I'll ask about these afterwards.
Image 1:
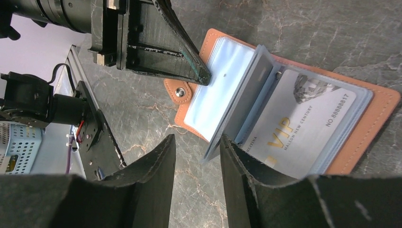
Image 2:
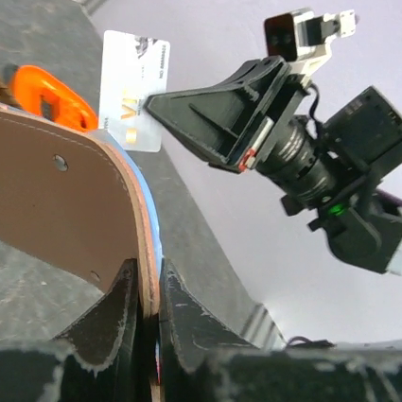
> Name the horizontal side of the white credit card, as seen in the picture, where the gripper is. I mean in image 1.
left
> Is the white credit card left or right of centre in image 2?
left
